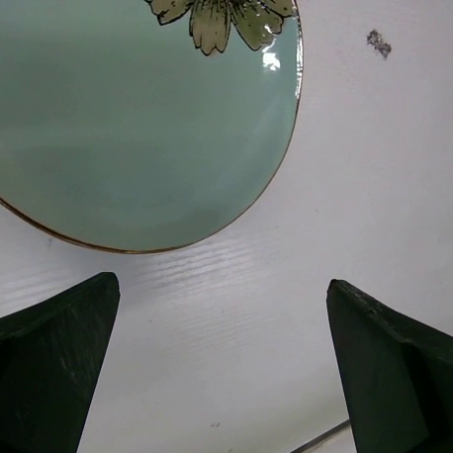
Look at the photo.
fingertips → the teal plate located at (128, 124): 119 millimetres
